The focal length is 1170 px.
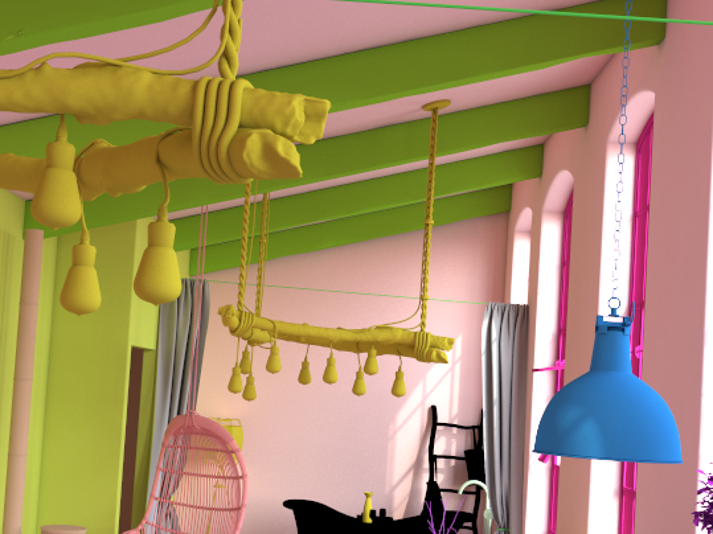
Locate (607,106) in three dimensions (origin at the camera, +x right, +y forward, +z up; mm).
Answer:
(1634, 7785, 1044)

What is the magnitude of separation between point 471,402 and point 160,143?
10.2m

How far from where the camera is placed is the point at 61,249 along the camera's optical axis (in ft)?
30.4

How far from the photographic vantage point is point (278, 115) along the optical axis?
2285 millimetres

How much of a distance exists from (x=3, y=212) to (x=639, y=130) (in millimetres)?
4218

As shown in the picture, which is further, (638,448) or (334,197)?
(334,197)

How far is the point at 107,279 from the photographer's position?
30.4 ft

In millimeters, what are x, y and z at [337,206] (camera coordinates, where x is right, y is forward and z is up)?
(-167, 10383, 528)

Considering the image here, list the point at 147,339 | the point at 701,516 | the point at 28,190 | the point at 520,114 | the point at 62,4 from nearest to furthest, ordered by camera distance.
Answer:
the point at 28,190, the point at 701,516, the point at 62,4, the point at 520,114, the point at 147,339

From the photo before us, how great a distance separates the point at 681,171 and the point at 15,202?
4.54 m

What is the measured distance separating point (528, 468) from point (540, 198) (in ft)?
7.74

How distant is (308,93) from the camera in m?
6.36

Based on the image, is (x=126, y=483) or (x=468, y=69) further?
(x=126, y=483)

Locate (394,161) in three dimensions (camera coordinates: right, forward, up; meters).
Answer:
(0.27, 8.37, 0.74)

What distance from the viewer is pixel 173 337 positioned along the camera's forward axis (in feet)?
34.6

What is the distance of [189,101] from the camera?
2.30 meters

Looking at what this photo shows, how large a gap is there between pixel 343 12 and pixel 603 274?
289cm

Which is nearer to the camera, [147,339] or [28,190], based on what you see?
[28,190]

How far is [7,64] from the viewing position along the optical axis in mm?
5376

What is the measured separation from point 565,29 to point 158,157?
430 cm

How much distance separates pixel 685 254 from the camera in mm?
5689

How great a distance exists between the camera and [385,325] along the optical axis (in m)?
7.80

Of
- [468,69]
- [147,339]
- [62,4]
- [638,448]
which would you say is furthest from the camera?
[147,339]
